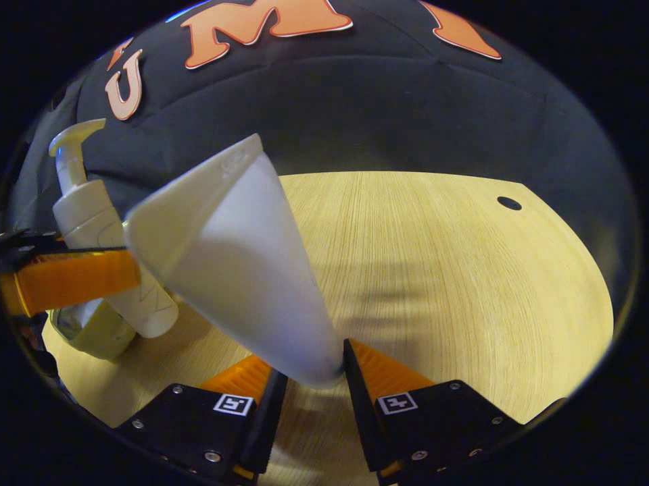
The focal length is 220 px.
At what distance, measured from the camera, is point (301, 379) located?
0.304 ft

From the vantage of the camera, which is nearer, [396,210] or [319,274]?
[319,274]

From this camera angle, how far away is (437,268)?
0.674 feet

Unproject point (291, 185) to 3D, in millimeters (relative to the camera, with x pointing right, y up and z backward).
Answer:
(-67, 141, -458)

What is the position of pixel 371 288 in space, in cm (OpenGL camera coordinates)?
(4.4, -4.6, -19.9)

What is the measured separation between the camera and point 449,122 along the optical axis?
0.35 metres

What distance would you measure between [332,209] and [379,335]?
22.7 cm

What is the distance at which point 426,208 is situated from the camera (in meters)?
0.30

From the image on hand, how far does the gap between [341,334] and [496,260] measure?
0.20m

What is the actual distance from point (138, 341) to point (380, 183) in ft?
1.54

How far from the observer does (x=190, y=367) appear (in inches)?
5.58

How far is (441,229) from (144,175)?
0.83 m

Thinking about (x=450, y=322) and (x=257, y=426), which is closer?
(x=257, y=426)

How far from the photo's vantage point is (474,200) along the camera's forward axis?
30.8cm

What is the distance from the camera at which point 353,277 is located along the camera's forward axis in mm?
213

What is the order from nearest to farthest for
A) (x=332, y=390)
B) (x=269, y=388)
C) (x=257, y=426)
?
(x=257, y=426) → (x=269, y=388) → (x=332, y=390)

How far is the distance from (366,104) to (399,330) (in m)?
0.44

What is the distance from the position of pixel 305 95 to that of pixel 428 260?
0.41 metres

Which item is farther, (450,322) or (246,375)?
(450,322)

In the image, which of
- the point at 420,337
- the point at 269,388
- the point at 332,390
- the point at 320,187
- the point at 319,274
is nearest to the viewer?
the point at 269,388

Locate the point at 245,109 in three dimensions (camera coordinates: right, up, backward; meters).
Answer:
(-0.164, 0.345, -0.391)

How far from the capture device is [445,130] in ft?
1.21

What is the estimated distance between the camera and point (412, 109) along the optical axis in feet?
1.14
